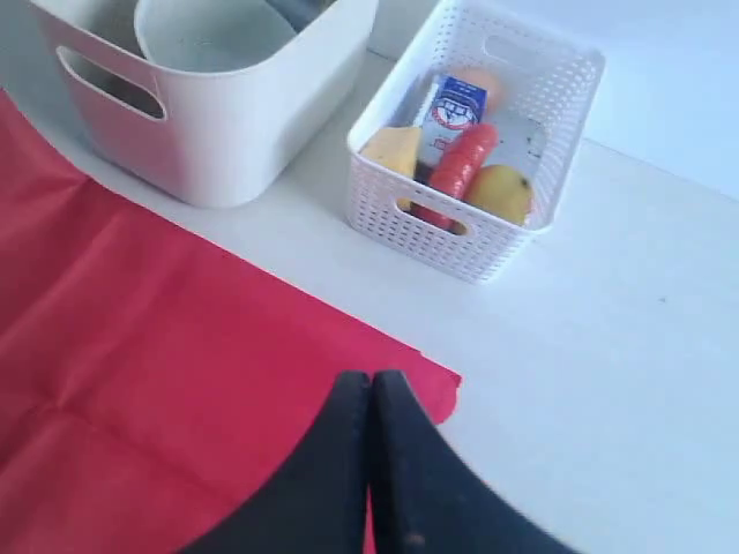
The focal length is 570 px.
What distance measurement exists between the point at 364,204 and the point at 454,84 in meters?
0.141

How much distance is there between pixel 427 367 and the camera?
1.281ft

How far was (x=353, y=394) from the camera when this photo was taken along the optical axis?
0.103 m

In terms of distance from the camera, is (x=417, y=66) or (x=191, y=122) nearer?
(x=191, y=122)

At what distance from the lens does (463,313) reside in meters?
0.422

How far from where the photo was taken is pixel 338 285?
41.8 centimetres

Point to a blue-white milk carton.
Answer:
[456, 110]

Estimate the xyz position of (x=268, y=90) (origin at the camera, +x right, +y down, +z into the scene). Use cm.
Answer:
(-6.0, -9.9, 34.5)

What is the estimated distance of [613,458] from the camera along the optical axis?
15.02 inches

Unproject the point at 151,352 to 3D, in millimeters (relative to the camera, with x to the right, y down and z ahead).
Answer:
(-138, 63, 367)

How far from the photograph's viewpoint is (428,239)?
413mm

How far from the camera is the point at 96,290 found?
38.2cm

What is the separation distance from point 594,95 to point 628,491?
283 mm

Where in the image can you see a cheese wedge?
[393,151]

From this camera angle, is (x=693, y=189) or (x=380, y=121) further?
(x=693, y=189)

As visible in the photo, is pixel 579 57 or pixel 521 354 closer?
pixel 521 354

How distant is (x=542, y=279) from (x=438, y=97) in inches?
6.62

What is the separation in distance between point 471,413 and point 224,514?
16.6cm

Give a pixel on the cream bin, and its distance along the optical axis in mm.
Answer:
(232, 128), 351 mm

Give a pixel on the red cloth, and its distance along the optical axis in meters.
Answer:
(140, 382), 0.357 meters

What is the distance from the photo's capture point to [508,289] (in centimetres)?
43.9

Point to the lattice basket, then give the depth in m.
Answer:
(462, 221), 0.376 m

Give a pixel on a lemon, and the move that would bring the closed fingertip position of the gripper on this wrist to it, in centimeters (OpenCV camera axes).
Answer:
(502, 191), offset (9.6, -7.9, 29.1)
